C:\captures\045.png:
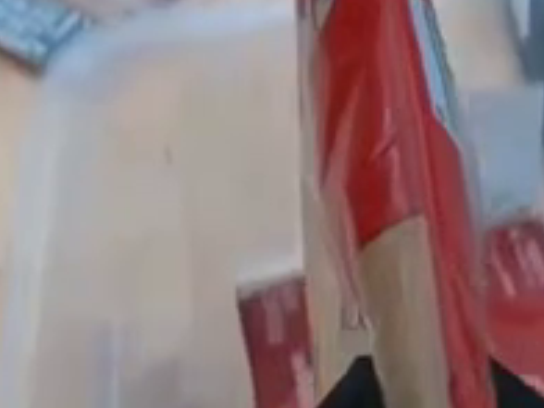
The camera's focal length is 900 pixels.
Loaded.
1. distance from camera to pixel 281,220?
~38.7 cm.
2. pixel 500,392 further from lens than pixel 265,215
Nope.
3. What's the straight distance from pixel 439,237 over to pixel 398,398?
~1.5 cm.
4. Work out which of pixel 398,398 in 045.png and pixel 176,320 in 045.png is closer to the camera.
Pixel 398,398 in 045.png.
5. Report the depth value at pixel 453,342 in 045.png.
~7.6 cm.
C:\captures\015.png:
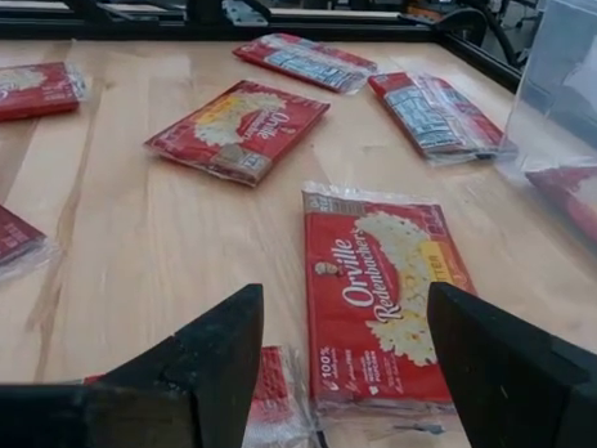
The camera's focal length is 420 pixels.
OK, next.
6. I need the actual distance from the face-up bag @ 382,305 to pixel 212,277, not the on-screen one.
~10.0 cm.
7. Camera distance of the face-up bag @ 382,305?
~22.6 cm.
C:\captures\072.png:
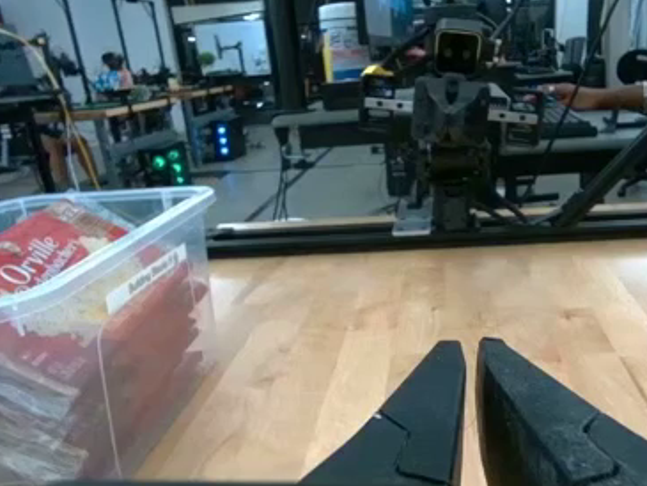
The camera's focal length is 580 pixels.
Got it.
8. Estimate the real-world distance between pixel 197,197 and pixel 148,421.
~17.4 cm.
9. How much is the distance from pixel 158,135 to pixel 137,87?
~43.7 cm.
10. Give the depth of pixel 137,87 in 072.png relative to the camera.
~501.6 cm.
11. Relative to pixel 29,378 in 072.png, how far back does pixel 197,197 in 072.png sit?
~17.0 cm.
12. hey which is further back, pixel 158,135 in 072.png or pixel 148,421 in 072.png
Pixel 158,135 in 072.png.
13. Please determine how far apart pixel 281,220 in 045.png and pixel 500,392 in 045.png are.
~29.8 cm.
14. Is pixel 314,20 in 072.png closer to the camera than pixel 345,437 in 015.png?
Nope.
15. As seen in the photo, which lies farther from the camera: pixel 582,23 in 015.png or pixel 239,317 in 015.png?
Pixel 582,23 in 015.png.
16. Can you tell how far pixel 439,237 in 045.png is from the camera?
~8.0 cm.
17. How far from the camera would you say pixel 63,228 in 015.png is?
~27.0 cm.
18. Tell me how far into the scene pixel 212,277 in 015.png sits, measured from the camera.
~24.8 cm.
